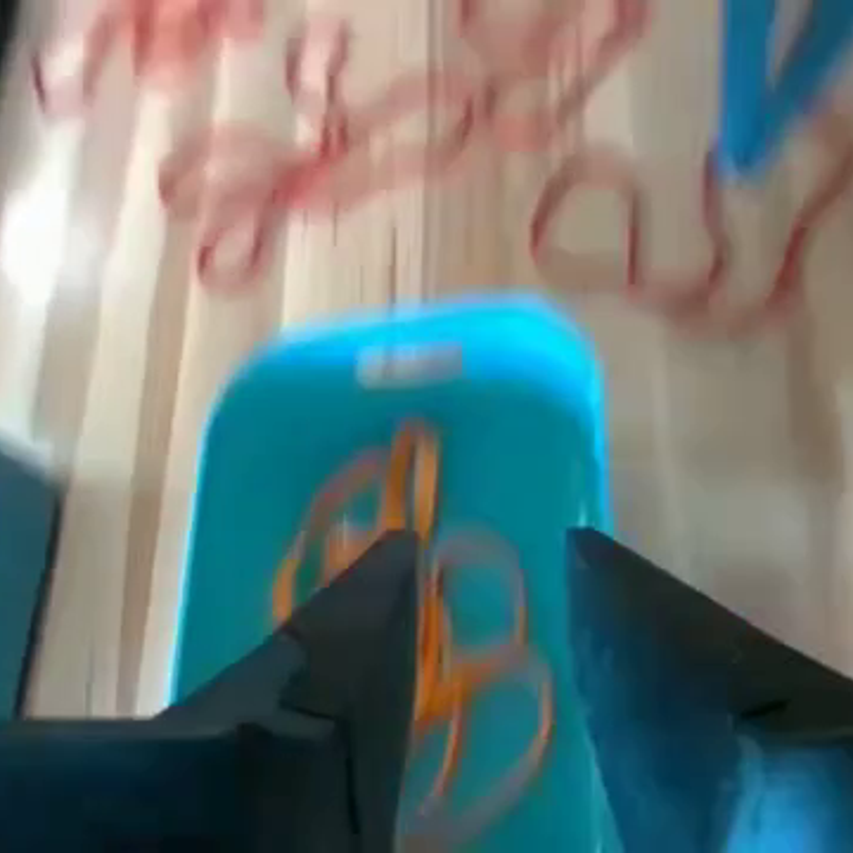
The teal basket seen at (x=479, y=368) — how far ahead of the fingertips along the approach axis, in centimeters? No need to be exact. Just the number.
10

